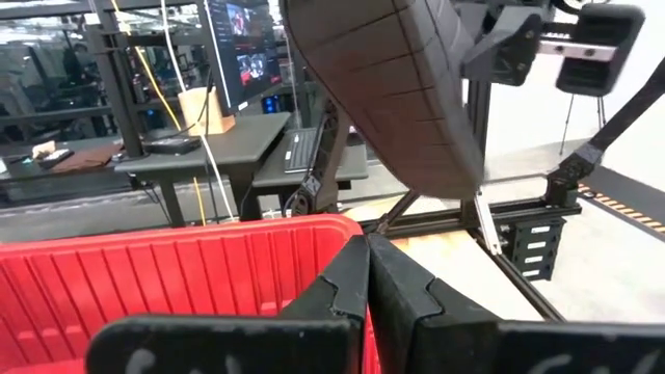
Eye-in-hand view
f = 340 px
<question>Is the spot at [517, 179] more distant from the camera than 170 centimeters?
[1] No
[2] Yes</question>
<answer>2</answer>
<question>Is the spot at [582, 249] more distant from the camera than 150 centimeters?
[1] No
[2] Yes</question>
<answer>2</answer>
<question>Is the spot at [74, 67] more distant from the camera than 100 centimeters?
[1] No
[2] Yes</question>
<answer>2</answer>
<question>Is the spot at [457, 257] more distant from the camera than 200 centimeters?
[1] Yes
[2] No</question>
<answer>2</answer>
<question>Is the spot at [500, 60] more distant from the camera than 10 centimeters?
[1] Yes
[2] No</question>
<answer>1</answer>
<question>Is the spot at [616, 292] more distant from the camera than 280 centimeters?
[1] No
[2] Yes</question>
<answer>1</answer>
